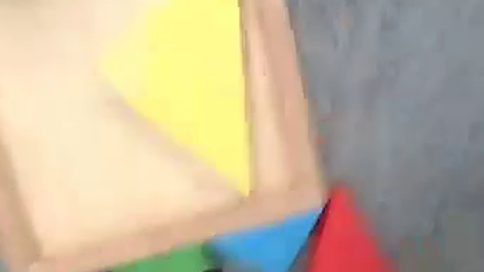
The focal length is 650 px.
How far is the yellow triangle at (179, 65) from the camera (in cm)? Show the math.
Physical size ≈ 5.0 cm
Edges: (103, 71), (243, 61)
Apparent size = √((243 − 103)² + (71 − 61)²) = 140 px
Depth = focal length × physical size / apparent size = 650 × 5.0 / 140 = 23.2 cm
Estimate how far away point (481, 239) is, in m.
0.293
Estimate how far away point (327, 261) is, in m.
0.267
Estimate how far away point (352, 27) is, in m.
0.253
